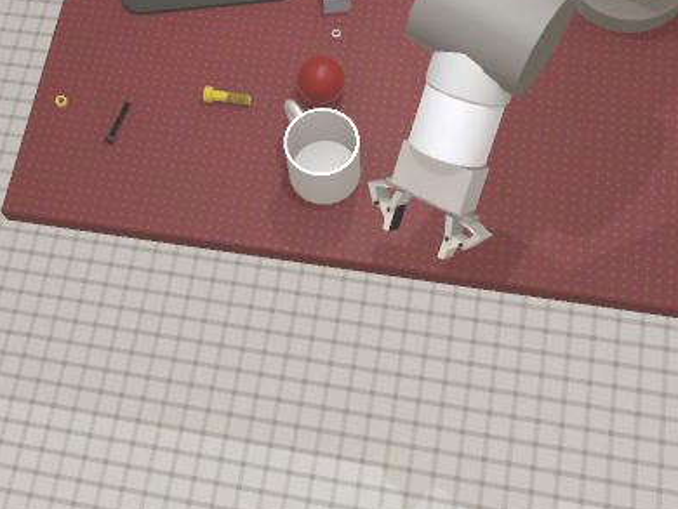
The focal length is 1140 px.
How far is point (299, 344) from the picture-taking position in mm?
1871

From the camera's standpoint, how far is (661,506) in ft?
5.812

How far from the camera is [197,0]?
1.366 m

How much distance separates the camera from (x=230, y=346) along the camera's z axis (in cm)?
187.3

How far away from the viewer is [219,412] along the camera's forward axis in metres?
1.836

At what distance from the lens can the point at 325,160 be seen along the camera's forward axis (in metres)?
1.292

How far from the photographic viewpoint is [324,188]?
1236 mm

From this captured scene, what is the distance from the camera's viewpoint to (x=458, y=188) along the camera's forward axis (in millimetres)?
1070
